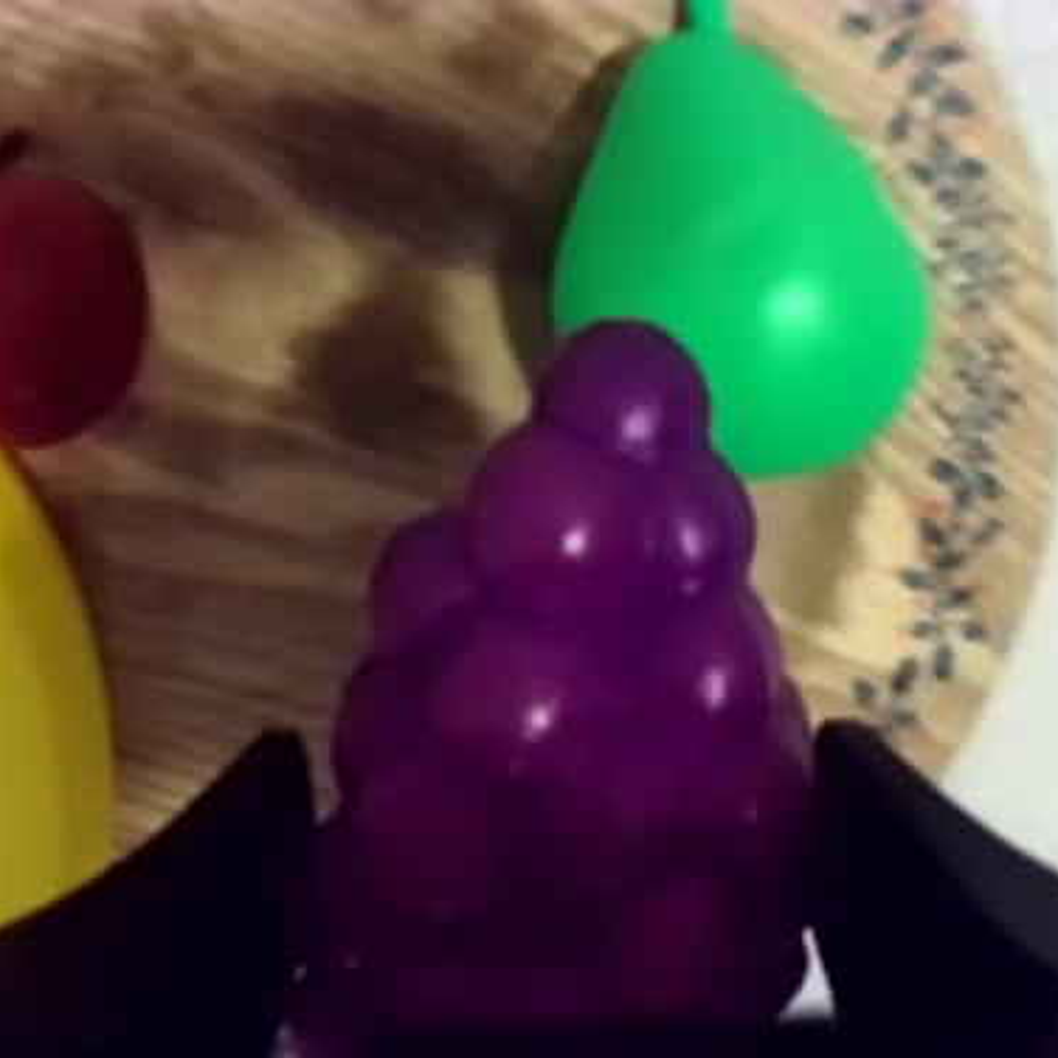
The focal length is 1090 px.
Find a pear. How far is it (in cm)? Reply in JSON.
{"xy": [733, 243], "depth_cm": 16.4}
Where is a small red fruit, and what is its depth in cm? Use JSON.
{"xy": [23, 299], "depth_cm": 16.4}
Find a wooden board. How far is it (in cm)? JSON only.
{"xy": [330, 144], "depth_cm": 20.8}
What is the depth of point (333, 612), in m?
0.233
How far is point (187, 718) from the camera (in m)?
0.234
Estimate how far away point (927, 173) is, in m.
0.214
